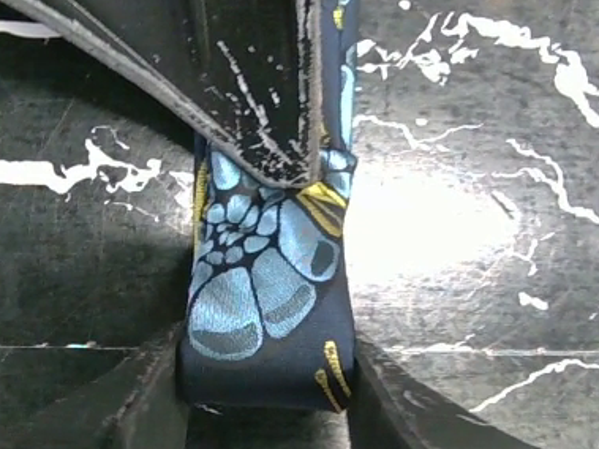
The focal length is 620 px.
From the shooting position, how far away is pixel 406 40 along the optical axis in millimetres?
169

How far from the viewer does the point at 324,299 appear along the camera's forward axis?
0.420 feet

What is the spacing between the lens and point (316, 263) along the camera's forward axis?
13.1 centimetres

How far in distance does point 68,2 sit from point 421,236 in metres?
0.101

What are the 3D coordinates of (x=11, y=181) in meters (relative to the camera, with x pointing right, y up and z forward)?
(-0.070, 0.011, 0.148)

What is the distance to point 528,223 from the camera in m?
0.171

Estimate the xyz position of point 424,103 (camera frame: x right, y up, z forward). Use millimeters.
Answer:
(33, 32, 168)

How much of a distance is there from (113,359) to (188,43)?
78 millimetres

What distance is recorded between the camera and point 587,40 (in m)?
0.179

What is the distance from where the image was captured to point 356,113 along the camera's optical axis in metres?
0.165

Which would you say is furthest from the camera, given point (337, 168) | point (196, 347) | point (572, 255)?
point (572, 255)

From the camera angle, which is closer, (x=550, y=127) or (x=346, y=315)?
(x=346, y=315)

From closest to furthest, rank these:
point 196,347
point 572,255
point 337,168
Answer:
point 196,347
point 337,168
point 572,255

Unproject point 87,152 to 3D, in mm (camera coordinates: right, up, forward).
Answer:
(-52, 18, 152)

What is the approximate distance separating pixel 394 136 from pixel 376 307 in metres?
0.045

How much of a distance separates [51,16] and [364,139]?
0.082m

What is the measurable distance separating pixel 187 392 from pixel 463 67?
4.43 inches

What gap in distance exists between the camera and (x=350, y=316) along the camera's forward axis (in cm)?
13.0

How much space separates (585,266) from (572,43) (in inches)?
2.46

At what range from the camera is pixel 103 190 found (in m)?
0.152

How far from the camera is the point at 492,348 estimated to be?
0.167 m
